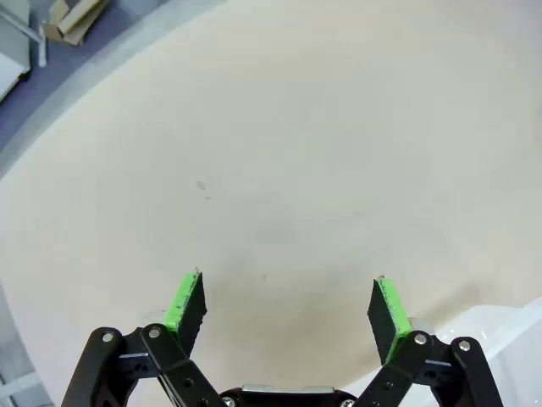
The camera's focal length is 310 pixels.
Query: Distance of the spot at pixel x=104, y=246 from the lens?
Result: The spot at pixel x=104, y=246 sits about 26.2 centimeters away.
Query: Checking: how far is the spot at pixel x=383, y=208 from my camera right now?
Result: It's 22.9 centimeters away.
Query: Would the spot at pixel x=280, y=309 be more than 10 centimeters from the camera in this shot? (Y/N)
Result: Y.
